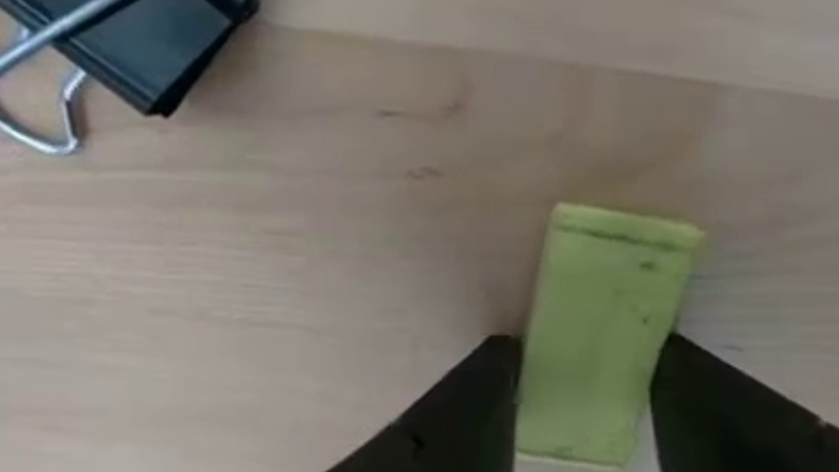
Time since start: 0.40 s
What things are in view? A binder clip, a small rectangular block and two dark gripper fingers are in view over a wooden surface.
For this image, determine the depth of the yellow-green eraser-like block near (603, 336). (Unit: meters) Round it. 0.09 m.
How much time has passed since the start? 0.40 s have passed since the start.
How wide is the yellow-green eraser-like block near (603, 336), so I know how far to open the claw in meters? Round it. 0.02 m.
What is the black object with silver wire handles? It is a binder clip.
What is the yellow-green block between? The two black gripper fingers.
